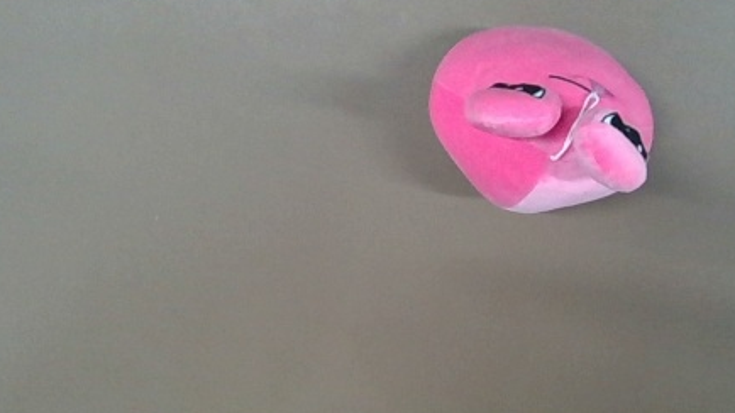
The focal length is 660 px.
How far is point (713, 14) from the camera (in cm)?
57.9
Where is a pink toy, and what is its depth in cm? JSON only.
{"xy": [537, 143], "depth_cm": 46.4}
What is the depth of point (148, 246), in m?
0.682
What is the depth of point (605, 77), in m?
0.491
